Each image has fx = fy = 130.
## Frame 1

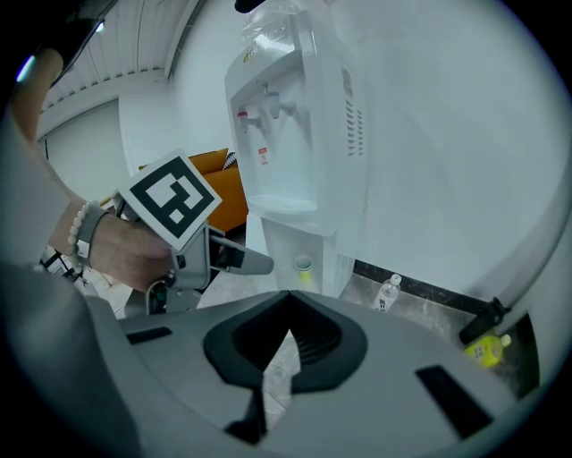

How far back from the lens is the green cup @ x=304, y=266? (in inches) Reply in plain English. 21.1 in from the camera.
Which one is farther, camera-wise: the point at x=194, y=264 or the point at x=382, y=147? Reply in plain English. Looks like the point at x=382, y=147.
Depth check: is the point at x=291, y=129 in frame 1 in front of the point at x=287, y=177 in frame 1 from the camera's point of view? Yep.
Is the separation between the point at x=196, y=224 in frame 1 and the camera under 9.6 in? Yep.
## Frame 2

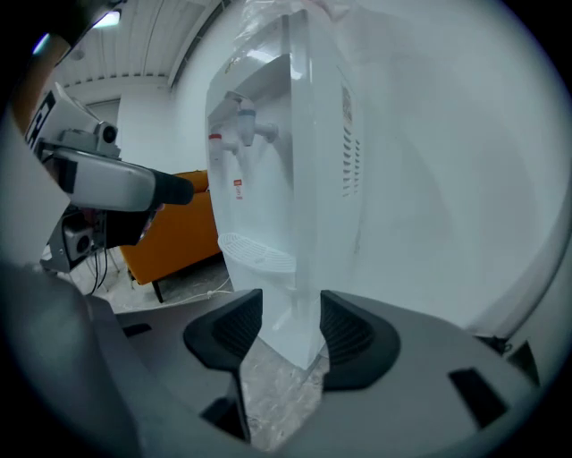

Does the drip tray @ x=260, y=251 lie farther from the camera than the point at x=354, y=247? Nope.
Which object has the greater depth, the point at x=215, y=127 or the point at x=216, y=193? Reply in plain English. I think the point at x=216, y=193.
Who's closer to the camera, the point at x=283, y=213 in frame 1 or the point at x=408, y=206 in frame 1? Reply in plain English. The closer one is the point at x=283, y=213 in frame 1.
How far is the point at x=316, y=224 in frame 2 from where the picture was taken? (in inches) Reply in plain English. Somewhere near 6.0 in.
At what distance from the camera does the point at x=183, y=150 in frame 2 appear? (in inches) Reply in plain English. It's about 50.8 in away.
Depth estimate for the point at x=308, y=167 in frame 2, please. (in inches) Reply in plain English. 5.3 in.
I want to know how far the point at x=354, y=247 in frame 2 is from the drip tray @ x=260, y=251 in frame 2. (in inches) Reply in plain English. Just about 11.0 in.
